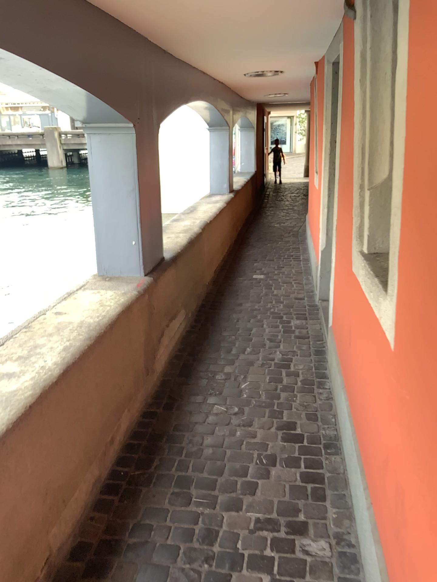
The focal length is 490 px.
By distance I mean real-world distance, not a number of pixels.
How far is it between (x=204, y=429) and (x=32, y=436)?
1.09 metres

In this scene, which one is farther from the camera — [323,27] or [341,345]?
[323,27]

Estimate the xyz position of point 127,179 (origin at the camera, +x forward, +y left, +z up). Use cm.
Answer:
(279, 52, 60)

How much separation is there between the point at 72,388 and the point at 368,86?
5.30ft

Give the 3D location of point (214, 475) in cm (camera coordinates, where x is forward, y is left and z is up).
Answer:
(217, 2, -85)

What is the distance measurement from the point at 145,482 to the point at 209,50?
8.61 ft

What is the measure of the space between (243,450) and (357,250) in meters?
1.09

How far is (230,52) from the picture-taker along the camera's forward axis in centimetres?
332

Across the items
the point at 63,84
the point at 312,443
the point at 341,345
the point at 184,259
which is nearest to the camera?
the point at 63,84

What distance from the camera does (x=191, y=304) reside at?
395 cm

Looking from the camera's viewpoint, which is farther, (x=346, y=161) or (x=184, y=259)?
(x=184, y=259)

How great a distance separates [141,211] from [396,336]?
2.03 m

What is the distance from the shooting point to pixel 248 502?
201cm

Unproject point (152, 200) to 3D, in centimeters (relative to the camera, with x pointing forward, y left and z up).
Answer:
(307, 41, 53)

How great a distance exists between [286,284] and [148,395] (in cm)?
226

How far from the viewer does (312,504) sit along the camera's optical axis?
198 centimetres

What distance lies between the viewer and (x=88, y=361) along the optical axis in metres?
2.03

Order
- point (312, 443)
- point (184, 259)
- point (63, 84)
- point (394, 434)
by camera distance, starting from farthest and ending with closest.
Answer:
point (184, 259) > point (312, 443) > point (63, 84) > point (394, 434)

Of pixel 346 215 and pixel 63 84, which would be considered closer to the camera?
pixel 63 84

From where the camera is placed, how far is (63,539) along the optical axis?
1.83 m

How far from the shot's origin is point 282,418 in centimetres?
257

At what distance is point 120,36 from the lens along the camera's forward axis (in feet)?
7.82

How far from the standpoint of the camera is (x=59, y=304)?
2439 mm
